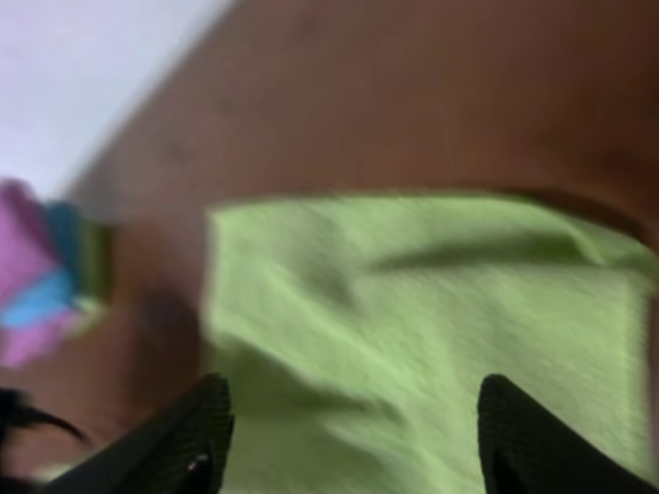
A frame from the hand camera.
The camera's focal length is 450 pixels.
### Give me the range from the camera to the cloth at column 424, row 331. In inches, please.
Roughly 9.0 inches from the viewpoint.

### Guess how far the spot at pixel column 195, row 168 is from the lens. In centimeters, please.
That's 42.3 centimeters.

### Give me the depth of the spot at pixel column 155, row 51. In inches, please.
Maybe 19.9 inches.

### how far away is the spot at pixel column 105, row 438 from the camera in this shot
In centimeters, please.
46.8 centimeters, roughly.

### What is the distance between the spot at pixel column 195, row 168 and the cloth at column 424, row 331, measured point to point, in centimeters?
roughly 28.6 centimeters

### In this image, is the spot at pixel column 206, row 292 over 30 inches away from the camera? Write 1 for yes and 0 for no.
0

